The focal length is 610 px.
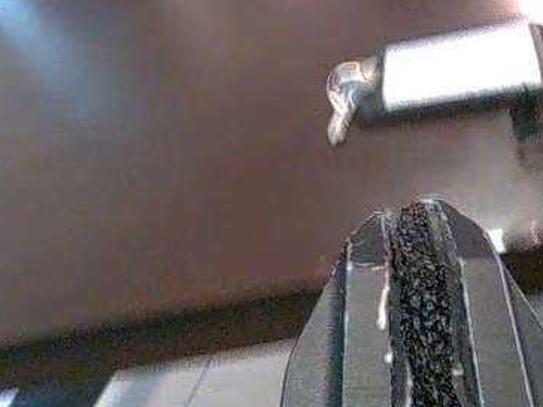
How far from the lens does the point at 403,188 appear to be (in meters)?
0.238

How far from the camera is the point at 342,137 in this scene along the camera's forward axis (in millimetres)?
270

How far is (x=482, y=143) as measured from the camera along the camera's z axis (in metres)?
0.236

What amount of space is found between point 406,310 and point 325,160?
19.2 centimetres

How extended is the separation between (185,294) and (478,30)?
0.182 m

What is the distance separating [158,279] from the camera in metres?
0.261

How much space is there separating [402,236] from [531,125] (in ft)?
0.558

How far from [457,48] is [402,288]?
223 millimetres

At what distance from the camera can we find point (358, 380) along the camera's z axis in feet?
0.226

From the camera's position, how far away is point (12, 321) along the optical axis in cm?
28.0

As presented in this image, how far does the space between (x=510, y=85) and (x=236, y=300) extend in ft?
0.471

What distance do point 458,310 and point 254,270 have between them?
17.1 cm

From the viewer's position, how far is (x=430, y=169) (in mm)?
239

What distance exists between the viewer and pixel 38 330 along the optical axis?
272 millimetres

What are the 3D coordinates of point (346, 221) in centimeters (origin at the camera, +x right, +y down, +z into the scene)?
(3.0, 0.7, 23.9)

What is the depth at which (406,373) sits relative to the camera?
70 millimetres

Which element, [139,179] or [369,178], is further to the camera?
[139,179]

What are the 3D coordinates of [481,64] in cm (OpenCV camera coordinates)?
(9.4, -6.2, 26.0)

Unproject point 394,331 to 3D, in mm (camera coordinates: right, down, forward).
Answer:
(15, 15, 74)
